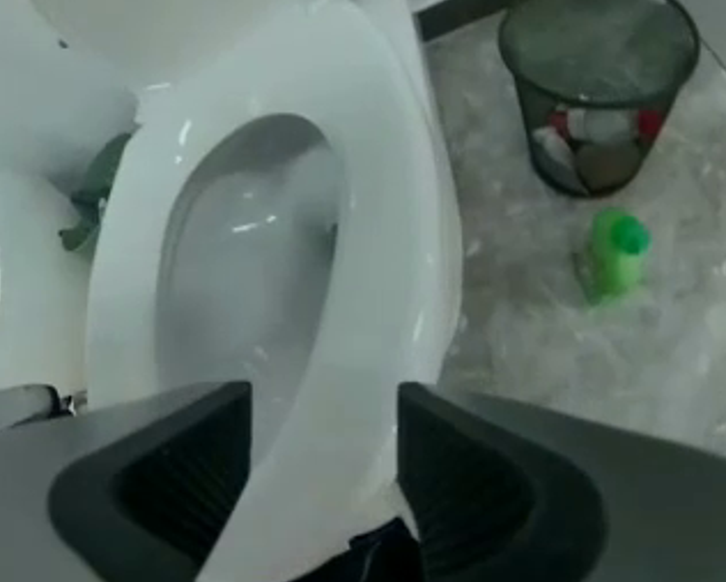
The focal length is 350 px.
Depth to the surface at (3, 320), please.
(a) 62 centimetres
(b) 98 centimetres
(a) 62 centimetres
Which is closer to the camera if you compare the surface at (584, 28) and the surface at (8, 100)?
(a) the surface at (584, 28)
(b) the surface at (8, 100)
(a) the surface at (584, 28)
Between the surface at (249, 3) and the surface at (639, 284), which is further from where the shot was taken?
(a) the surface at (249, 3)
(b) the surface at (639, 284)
(b) the surface at (639, 284)
